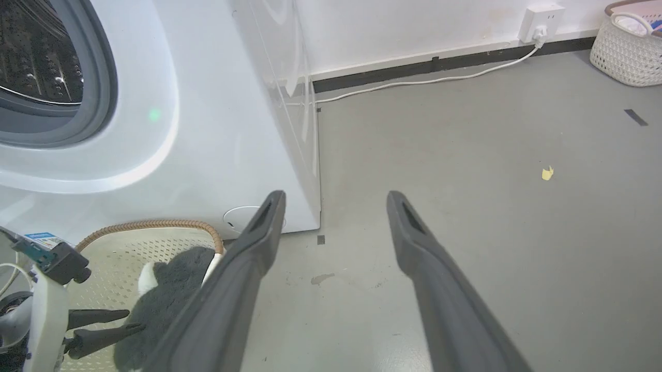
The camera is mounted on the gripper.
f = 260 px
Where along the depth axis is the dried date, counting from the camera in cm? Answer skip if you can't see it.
skip
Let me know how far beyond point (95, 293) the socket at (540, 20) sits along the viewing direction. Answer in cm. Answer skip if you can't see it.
24.2cm.
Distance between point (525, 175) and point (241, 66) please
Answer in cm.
61.5cm.
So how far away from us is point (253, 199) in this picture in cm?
43.0cm.
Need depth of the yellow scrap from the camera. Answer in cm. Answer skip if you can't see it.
55.8cm.
